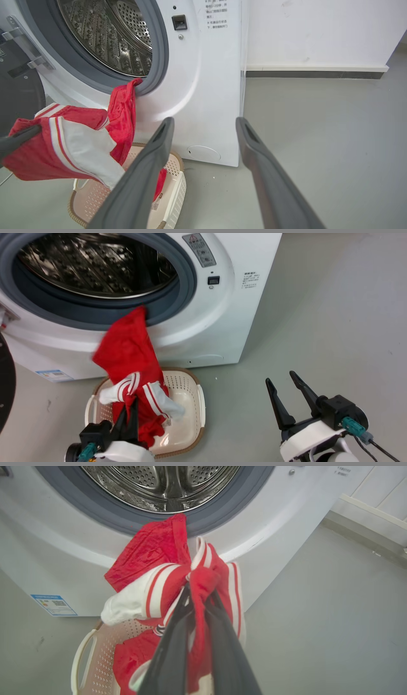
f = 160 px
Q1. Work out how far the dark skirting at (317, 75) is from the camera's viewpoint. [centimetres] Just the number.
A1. 81.2

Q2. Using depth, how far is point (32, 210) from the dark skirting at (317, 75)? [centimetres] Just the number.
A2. 140.3

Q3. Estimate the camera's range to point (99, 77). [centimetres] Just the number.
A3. 43.2

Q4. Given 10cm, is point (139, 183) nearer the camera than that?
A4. Yep

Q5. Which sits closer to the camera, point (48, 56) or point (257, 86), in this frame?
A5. point (48, 56)

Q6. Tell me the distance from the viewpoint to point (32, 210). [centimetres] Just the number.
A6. 54.8

